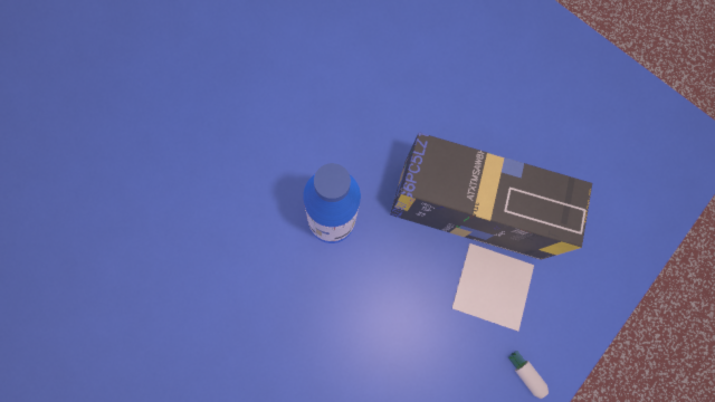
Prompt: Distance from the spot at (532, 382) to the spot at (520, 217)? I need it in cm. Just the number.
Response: 18.0

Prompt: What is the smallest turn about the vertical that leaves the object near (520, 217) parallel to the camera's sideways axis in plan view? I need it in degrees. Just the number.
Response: 16

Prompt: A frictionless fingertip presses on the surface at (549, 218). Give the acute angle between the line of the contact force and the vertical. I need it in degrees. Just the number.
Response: 0

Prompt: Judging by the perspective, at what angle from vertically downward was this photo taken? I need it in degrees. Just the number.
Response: 15

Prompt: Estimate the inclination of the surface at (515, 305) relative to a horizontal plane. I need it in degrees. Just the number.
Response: 0

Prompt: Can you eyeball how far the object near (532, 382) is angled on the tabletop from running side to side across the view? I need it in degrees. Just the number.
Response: 54

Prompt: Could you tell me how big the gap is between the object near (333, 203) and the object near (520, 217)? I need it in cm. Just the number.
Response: 4.0

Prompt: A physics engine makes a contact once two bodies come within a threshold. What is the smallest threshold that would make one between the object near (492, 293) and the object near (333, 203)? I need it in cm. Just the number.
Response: 13.1

